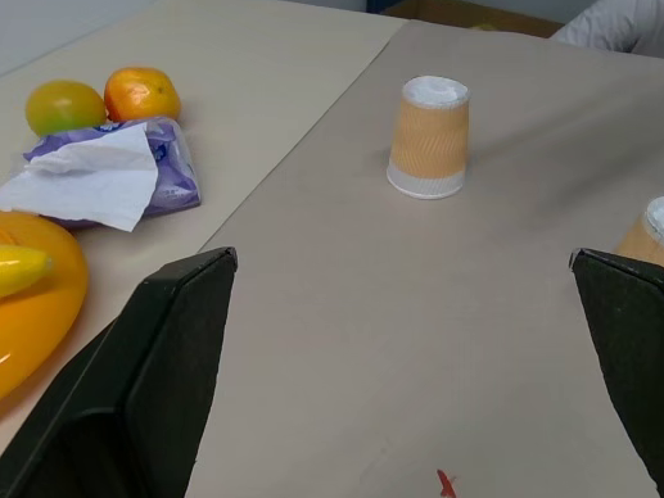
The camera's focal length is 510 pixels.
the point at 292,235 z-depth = 401 millimeters
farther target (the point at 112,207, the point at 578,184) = The point at 578,184
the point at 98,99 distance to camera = 489 millimeters
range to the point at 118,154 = 388 millimeters
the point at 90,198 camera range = 387 millimeters
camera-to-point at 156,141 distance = 412 millimeters
